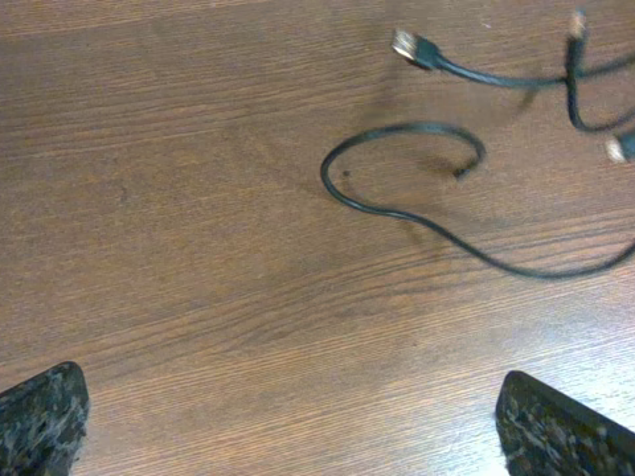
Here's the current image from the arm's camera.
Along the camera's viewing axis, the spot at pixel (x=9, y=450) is seven centimetres out.
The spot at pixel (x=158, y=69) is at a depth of thirty-four centimetres.
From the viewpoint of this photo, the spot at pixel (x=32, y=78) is thirty-three centimetres away.
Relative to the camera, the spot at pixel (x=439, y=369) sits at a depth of thirty-three centimetres.
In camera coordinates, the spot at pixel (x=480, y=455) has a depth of thirty-three centimetres.
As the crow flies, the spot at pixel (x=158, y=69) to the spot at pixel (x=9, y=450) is thirty-three centimetres.
